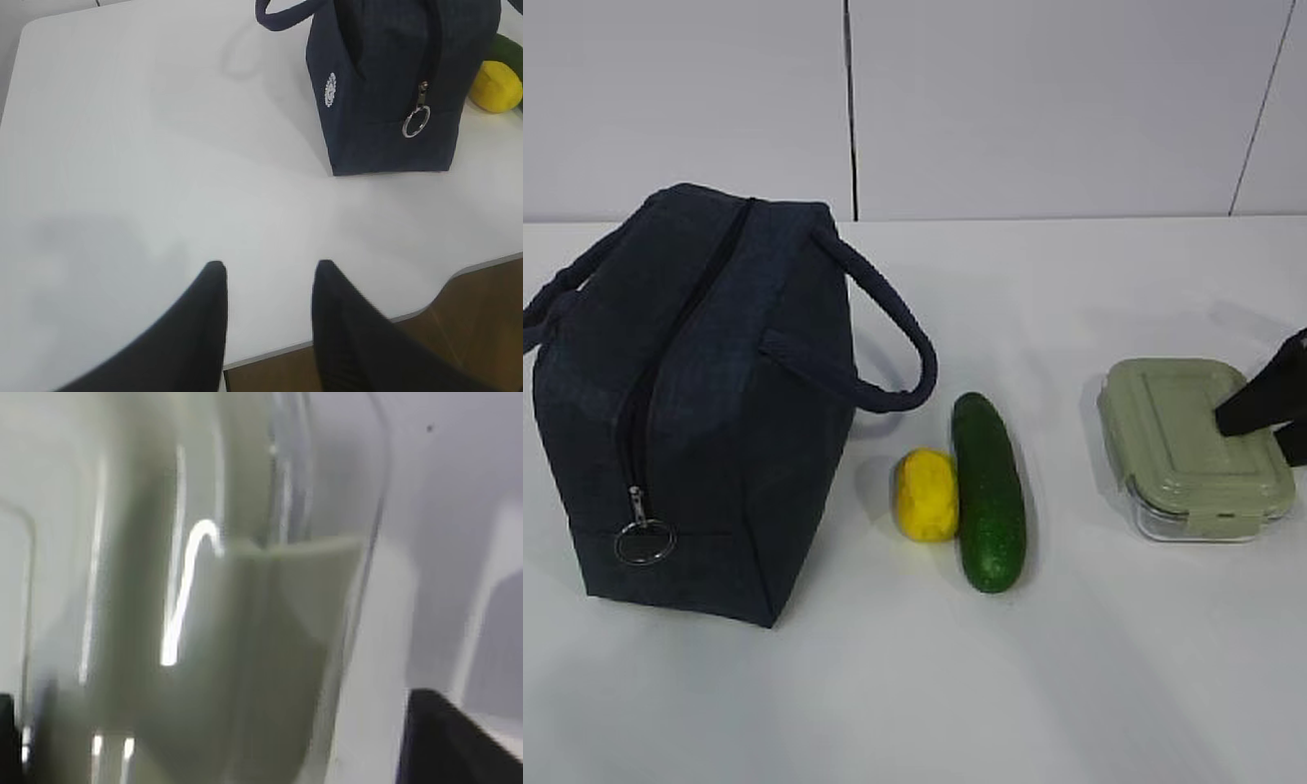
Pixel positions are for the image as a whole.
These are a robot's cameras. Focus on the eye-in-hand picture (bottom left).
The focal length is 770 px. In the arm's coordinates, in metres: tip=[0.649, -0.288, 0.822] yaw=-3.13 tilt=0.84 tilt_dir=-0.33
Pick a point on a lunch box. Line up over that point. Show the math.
Lunch box: at (119, 596)
Going straight down, the gripper lands at: (207, 745)
Error right in the picture ≈ 0.008 m (measured in the arm's xy plane; from this camera angle, the point appears left of the landing spot)
Error up in the picture ≈ 0.028 m
Picture right, in the arm's axes = (cos(yaw), sin(yaw)) = (cos(-3.13), sin(-3.13)) = (-1.000, -0.012)
Picture up, in the arm's axes = (-sin(yaw), cos(yaw)) = (0.012, -1.000)
Move = error right × picture right + error up × picture up = 0.008 × (-1.000, -0.012) + 0.028 × (0.012, -1.000) = (-0.008, -0.028) m
Target = tip + move = (0.649, -0.288) + (-0.008, -0.028) = (0.641, -0.316) m
Distance to move = √((-0.008)² + (-0.028)²) = 0.029 m
Lined up already (within 0.02 m)? 0.029 ≥ 0.02, so no
